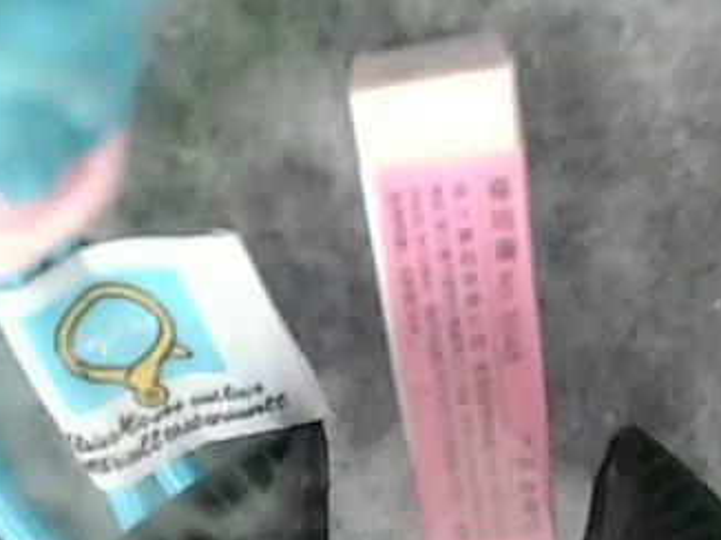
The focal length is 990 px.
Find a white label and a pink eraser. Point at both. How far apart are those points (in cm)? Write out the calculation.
White label: at (151, 357), depth ≈ 11.4 cm
Pink eraser: at (456, 357), depth ≈ 10.8 cm
Difference across the image ≈ 3.5 cm
Depth difference = 11.4 − 10.8 = 0.6 cm
Total distance = √(difference across the image² + depth difference²) = √(3.5² + 0.6²) = 3.6 cm
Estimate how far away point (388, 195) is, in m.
0.100
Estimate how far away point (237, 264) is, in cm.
11.0
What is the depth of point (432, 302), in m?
0.105
